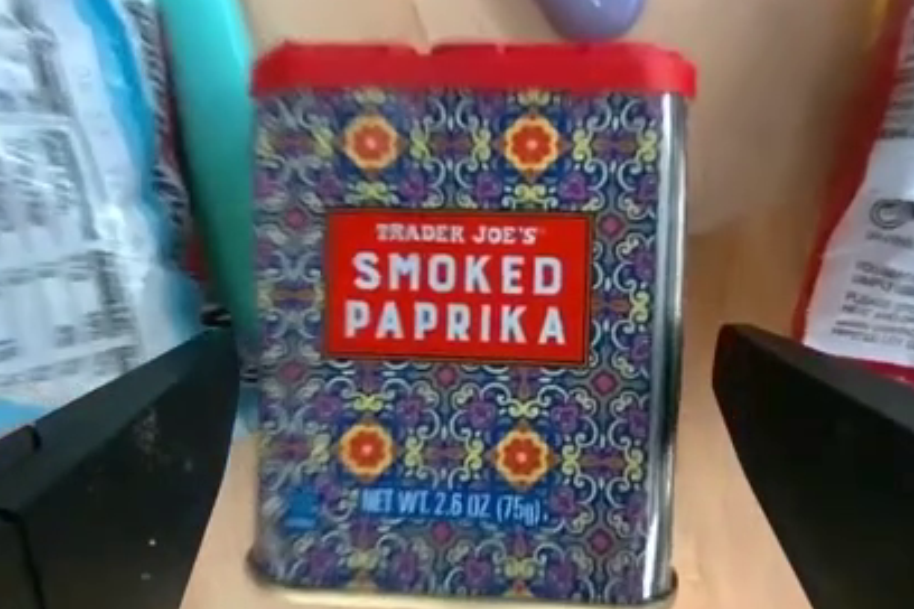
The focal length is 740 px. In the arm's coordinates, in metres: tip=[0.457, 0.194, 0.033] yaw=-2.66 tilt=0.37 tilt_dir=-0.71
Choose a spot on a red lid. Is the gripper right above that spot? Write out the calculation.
Red lid: pixel (614, 66)
Going straight down, the gripper lands at: (496, 367)
Gap right in the picture ≈ 0.016 m
Gap up in the picture ≈ 0.043 m
Picture right, in the arm's axes = (cos(yaw), sin(yaw)) = (cos(-2.66), sin(-2.66)) = (-0.886, -0.463)
Picture up, in the arm's axes = (-sin(yaw), cos(yaw)) = (0.463, -0.886)
Move = gap right · picture right + gap up · picture up = 0.016 · (-0.886, -0.463) + 0.043 · (0.463, -0.886) = (0.006, -0.046) m
Goal = tip + move = (0.457, 0.194) + (0.006, -0.046) = (0.463, 0.148) m
Length of the move = √(0.006² + (-0.046)²) = 0.046 m
Lined up (within 0.02 m)? 0.046 ≥ 0.02, so no
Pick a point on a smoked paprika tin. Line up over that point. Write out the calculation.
Smoked paprika tin: pixel (469, 169)
Going straight down, the gripper lands at: (496, 367)
Gap right in the picture ≈ -0.003 m
Gap up in the picture ≈ 0.029 m
Picture right, in the arm's axes = (cos(yaw), sin(yaw)) = (cos(-2.66), sin(-2.66)) = (-0.886, -0.463)
Picture up, in the arm's axes = (-sin(yaw), cos(yaw)) = (0.463, -0.886)
Move = gap right · picture right + gap up · picture up = -0.003 · (-0.886, -0.463) + 0.029 · (0.463, -0.886) = (0.016, -0.024) m
Goal = tip + move = (0.457, 0.194) + (0.016, -0.024) = (0.473, 0.170) m
Length of the move = √(0.016² + (-0.024)²) = 0.029 m
Lined up already (within 0.02 m)? 0.029 ≥ 0.02, so no
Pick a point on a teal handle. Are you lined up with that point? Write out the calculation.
Teal handle: pixel (211, 48)
Going straight down, the gripper lands at: (496, 367)
Gap right in the picture ≈ -0.056 m
Gap up in the picture ≈ 0.055 m
Picture right, in the arm's axes = (cos(yaw), sin(yaw)) = (cos(-2.66), sin(-2.66)) = (-0.886, -0.463)
Picture up, in the arm's axes = (-sin(yaw), cos(yaw)) = (0.463, -0.886)
Move = gap right · picture right + gap up · picture up = -0.056 · (-0.886, -0.463) + 0.055 · (0.463, -0.886) = (0.075, -0.023) m
Goal = tip + move = (0.457, 0.194) + (0.075, -0.023) = (0.532, 0.171) m
Length of the move = √(0.075² + (-0.023)²) = 0.078 m
Lined up (within 0.02 m)? 0.078 ≥ 0.02, so no
